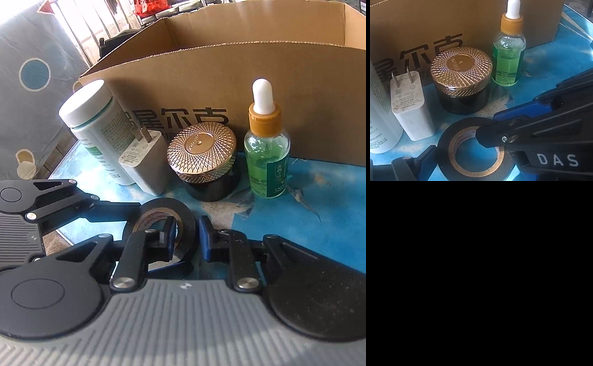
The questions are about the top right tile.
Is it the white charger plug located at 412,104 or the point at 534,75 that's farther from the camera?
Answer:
The point at 534,75 is more distant.
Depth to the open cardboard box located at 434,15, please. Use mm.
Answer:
Roughly 165 mm.
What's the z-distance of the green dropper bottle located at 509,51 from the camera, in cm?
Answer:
I'd estimate 18.5 cm.
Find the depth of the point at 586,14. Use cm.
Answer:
About 147.4 cm from the camera.
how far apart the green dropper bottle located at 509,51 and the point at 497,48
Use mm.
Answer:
About 13 mm.
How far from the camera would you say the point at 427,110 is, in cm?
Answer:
Its depth is about 15.5 cm.
